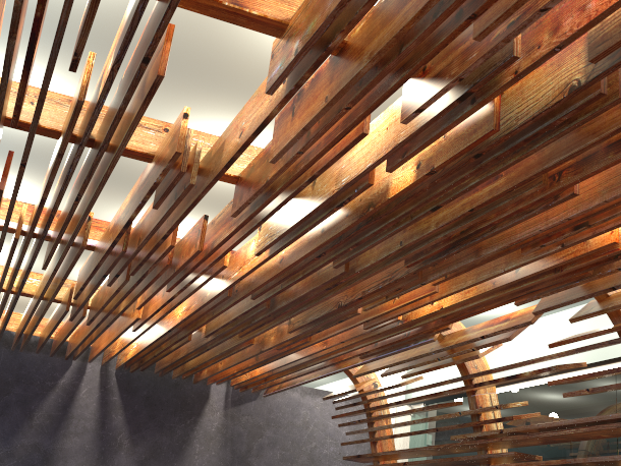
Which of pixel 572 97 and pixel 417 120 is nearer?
pixel 572 97

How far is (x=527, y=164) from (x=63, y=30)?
1.78 m

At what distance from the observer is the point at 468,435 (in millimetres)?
6024

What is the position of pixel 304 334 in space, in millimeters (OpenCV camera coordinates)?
(-39, 708, 6383)

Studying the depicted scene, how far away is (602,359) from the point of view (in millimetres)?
6761

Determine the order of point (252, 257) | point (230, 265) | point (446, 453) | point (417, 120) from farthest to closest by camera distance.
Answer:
point (446, 453)
point (230, 265)
point (252, 257)
point (417, 120)

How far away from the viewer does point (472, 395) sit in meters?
6.27

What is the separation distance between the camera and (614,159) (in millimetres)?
3164

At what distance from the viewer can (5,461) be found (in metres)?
8.09

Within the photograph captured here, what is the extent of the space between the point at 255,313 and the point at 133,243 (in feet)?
3.85

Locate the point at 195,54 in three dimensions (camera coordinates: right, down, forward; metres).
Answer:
(-0.53, -0.83, 4.08)

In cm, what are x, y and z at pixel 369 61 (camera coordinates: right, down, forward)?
(18, -53, 271)

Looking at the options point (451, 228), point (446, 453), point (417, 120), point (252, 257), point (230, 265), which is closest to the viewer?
point (417, 120)

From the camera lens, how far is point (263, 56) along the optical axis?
4027 mm

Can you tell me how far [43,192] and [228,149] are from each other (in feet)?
3.54

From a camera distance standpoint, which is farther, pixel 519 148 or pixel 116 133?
pixel 116 133

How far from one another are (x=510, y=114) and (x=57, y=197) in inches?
88.4

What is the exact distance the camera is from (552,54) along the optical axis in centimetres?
254

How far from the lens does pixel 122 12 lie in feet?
12.5

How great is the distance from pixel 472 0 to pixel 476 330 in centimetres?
368

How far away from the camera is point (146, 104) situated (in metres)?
3.16

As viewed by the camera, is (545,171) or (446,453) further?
(446,453)

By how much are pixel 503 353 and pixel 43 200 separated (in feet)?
16.2
